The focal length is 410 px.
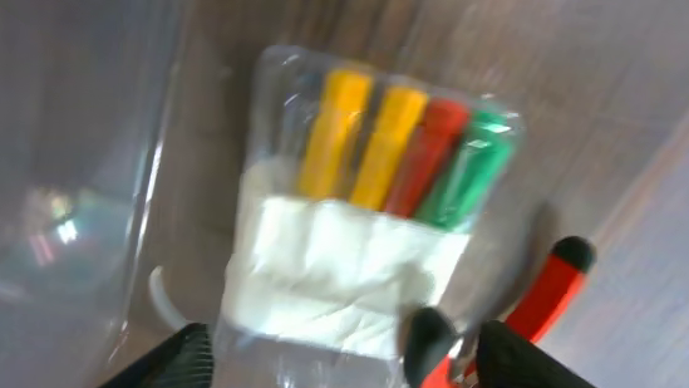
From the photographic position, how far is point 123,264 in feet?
0.526

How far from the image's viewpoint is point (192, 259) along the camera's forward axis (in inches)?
6.27

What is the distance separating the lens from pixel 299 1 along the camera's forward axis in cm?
12.0

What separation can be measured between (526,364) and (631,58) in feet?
0.354

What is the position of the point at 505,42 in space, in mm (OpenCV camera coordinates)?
(49, -46, 124)

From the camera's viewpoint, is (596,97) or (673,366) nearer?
(596,97)

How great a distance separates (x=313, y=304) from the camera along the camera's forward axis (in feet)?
0.418

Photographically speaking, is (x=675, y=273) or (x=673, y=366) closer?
(x=675, y=273)

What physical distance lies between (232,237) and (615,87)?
5.57 inches

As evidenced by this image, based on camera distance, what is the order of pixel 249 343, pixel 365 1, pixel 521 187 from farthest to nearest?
1. pixel 249 343
2. pixel 521 187
3. pixel 365 1

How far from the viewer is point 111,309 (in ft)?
0.560

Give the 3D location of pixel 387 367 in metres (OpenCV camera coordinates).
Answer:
(0.020, 0.079, 0.184)

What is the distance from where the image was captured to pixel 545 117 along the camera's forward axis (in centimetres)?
13.4

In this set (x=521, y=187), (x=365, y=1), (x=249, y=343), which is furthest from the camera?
(x=249, y=343)

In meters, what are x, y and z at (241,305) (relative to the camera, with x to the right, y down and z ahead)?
(-0.033, 0.036, 0.130)

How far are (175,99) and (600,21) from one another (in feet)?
0.440

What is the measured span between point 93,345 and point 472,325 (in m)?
0.167

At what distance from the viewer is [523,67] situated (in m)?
0.127

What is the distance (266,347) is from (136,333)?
5.7 centimetres

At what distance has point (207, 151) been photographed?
0.140m

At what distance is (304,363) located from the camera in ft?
0.601

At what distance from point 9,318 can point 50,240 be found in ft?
0.163
